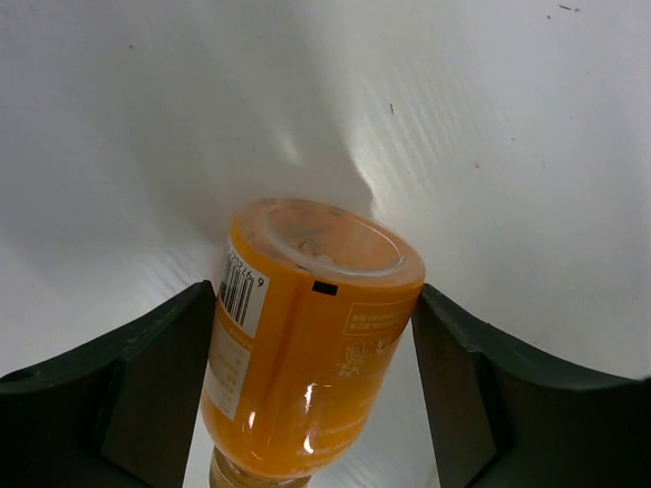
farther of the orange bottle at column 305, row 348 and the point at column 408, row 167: the point at column 408, row 167
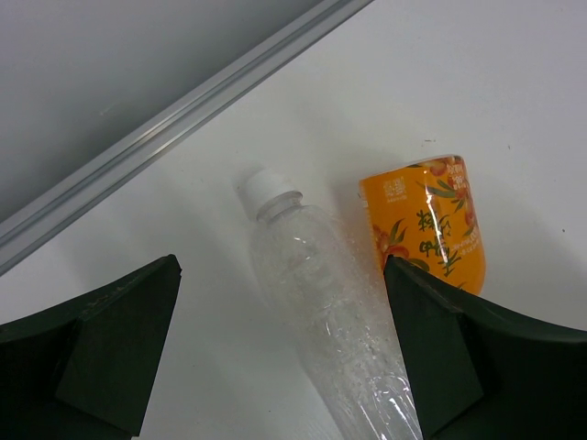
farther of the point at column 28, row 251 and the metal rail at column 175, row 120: the metal rail at column 175, row 120
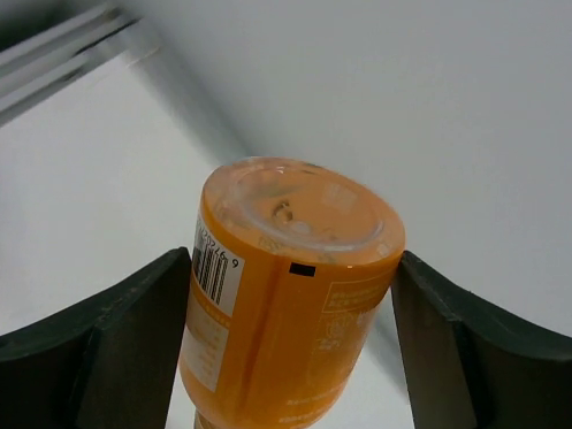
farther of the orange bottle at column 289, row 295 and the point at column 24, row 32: the point at column 24, row 32
